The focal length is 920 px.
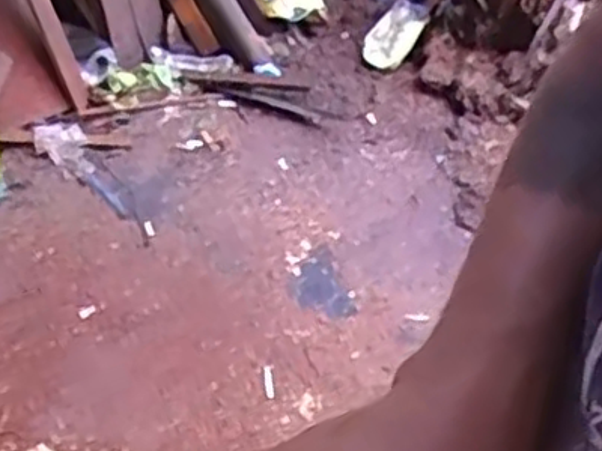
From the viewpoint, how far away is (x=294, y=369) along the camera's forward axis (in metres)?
1.38

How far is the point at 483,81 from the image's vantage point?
5.857 feet

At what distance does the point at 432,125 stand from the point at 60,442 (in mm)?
938

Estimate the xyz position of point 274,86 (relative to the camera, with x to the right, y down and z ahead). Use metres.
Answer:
(-0.052, -0.273, 1.821)

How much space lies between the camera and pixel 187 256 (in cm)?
149.3

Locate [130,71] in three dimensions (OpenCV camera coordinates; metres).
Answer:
(-0.322, -0.290, 1.730)

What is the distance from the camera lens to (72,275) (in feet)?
4.79

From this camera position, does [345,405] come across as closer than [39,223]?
Yes

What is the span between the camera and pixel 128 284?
1.45 m

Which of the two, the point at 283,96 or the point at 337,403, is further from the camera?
the point at 283,96

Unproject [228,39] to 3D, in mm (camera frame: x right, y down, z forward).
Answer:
(-147, -373, 1860)

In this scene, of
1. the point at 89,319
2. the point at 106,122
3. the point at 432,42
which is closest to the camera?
the point at 89,319

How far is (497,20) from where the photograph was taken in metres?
1.79

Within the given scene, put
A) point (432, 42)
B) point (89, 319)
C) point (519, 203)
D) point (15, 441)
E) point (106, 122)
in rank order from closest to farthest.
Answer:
point (519, 203)
point (15, 441)
point (89, 319)
point (106, 122)
point (432, 42)

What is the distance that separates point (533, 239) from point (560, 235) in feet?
0.04

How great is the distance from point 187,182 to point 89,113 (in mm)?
247

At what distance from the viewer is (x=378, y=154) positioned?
1747 millimetres

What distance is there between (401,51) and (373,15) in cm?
18.4

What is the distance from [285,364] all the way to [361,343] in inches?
4.95

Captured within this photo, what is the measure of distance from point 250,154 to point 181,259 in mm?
294

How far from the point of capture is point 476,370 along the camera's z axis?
0.31m

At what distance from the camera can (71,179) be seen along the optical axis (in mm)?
1604
